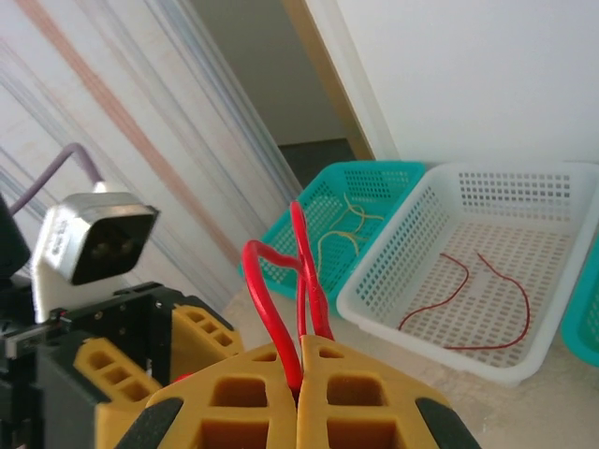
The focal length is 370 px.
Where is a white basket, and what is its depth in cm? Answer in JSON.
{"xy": [527, 215], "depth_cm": 59.5}
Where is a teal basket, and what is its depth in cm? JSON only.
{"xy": [377, 186], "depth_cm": 81.1}
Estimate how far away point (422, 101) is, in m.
0.704
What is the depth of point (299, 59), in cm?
263.8
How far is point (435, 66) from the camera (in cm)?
63.6
